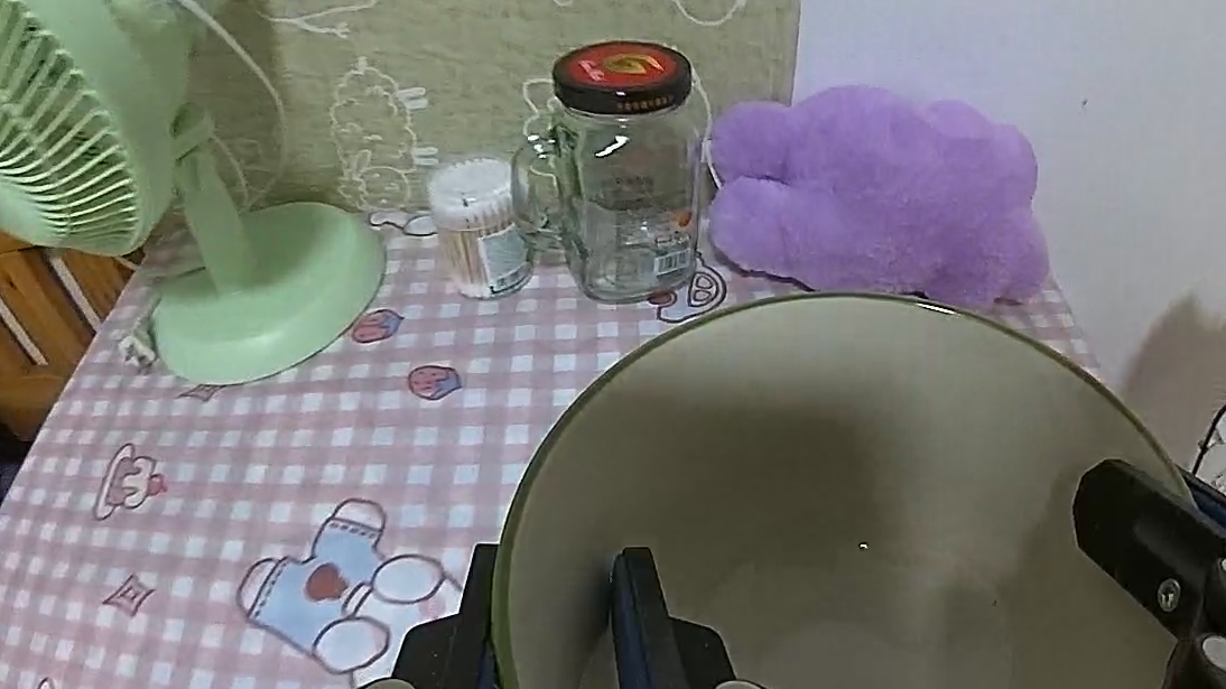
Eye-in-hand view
(1) Placing cropped thumbnails of the purple plush and the green desk fan side by side in their original left-to-right order, which would be at the right end, the green desk fan or the purple plush? Return JSON.
Solution: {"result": "the purple plush"}
(2) Sweeping your gaze from the left side of the picture, which of the purple plush or the green desk fan would you notice later? Return JSON.
Solution: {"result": "the purple plush"}
(3) The green bowl at (832, 568) would fall on which page of a book spread, left or right, if the image is printed as-is? Return JSON.
Solution: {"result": "right"}
